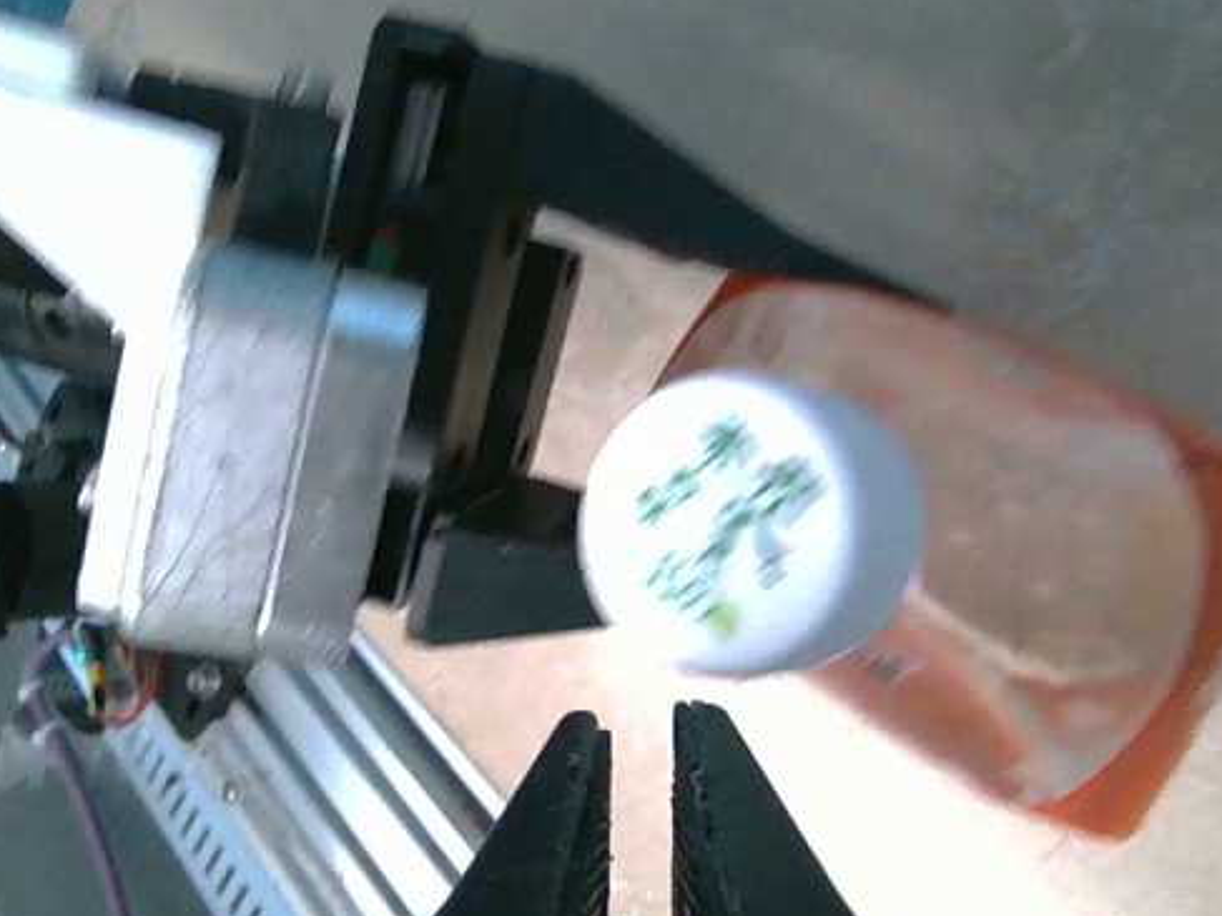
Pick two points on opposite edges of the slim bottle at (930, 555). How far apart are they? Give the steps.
Physical span ≈ 5.9 cm
Opposite edges: (864, 715), (1019, 345)
Span in the image = sqrt((1019 - 864)^2 + (715 - 345)^2) = 401 px
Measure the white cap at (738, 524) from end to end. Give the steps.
Physical span ≈ 3.2 cm
Opposite edges: (591, 477), (909, 579)
Span in the image = sqrt((909 - 591)^2 + (579 - 477)^2) = 334 px
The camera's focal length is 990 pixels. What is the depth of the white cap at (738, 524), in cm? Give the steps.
Distance from the camera = focal length * physical span / span in the image = 990 * 3.2 / 334 = 9.5 cm
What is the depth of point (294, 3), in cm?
44.6
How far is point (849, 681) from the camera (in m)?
0.140
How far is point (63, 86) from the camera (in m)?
0.094
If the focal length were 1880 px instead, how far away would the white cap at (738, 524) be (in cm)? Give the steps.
Distance from the camera = focal length * physical span / span in the image = 1880 * 3.2 / 334 = 18.0 cm
